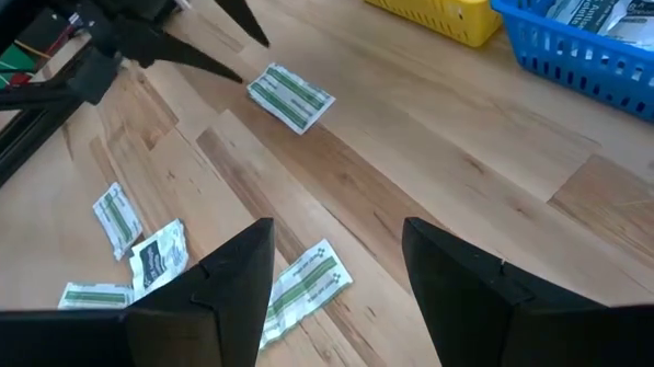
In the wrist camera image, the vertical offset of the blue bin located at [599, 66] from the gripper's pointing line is 43 millimetres up.
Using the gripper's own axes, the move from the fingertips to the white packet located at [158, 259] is 135 millimetres left, 113 millimetres down and 148 millimetres forward.
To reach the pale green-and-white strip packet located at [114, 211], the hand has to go left.
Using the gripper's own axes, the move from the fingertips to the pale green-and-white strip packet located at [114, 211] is 202 millimetres left, 102 millimetres down and 210 millimetres forward.
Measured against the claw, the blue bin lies right.
